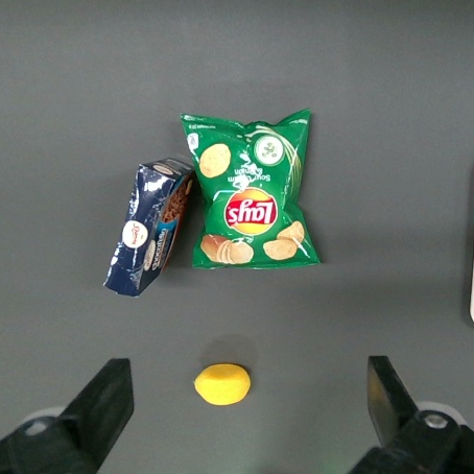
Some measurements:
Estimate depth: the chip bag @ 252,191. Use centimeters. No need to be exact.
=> It's 49 centimeters away.
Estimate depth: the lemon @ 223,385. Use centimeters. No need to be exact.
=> It's 57 centimeters away.
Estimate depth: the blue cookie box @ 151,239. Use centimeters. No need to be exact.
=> It's 45 centimeters away.
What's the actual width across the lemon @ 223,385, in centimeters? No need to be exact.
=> 6 centimeters, roughly.
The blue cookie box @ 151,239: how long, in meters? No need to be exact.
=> around 0.17 meters
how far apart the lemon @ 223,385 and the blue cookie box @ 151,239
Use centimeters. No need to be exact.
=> 25 centimeters or so.
